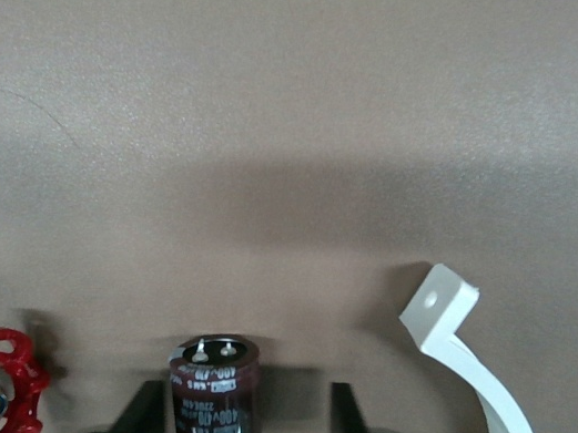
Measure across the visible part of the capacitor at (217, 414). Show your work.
Actual span ≈ 2.9 cm
Opposite edges: (174, 417), (262, 412)
Apparent span = sqrt((262 - 174)^2 + (417 - 412)^2) = 88 px
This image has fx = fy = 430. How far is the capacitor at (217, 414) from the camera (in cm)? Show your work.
Depth = focal length * actual span / apparent span = 430 * 2.9 / 88 = 14.2 cm
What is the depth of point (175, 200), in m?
0.15
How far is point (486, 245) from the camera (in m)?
0.15
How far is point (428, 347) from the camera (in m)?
0.14
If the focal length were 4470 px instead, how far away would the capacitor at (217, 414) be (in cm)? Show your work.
Depth = focal length * actual span / apparent span = 4470 * 2.9 / 88 = 147.3 cm
